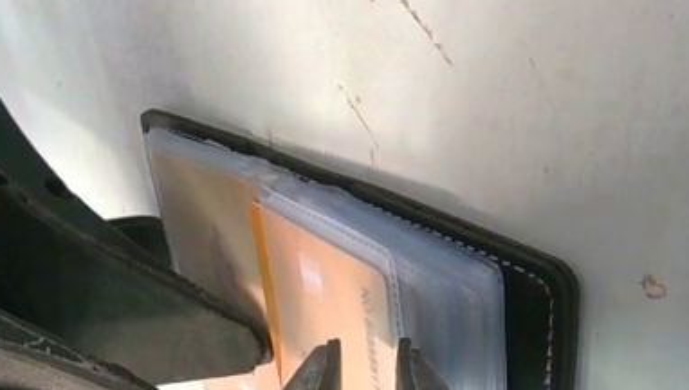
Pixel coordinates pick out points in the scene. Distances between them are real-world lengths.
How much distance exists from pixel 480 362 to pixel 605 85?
53mm

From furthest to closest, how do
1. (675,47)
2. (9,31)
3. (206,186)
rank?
(9,31) → (206,186) → (675,47)

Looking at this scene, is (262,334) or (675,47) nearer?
(675,47)

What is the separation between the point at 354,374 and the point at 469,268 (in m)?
0.052

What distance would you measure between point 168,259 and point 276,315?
2.96 inches

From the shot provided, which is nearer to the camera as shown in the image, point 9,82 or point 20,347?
point 20,347

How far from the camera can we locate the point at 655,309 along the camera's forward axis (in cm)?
11.5

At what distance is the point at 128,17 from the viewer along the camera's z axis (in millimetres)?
236

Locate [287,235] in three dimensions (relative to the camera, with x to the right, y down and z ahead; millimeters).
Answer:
(-13, 10, 178)

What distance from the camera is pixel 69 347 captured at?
186mm

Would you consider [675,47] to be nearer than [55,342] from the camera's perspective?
Yes

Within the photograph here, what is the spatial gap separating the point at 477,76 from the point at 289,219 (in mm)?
61

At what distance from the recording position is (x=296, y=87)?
176 millimetres

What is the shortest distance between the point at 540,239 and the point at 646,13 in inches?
1.65

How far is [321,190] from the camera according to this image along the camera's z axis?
17.0 centimetres

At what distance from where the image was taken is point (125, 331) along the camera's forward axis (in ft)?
0.749

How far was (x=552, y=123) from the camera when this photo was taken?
120 mm

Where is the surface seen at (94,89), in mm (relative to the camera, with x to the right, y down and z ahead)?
(-88, -37, 283)

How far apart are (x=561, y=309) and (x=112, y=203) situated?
224 millimetres

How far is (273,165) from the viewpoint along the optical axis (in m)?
0.191

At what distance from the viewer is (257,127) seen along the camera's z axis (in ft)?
0.644

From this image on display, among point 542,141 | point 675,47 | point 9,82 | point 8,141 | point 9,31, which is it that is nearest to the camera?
point 675,47

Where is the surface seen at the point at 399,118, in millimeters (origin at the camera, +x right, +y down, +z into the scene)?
(11, -14, 151)
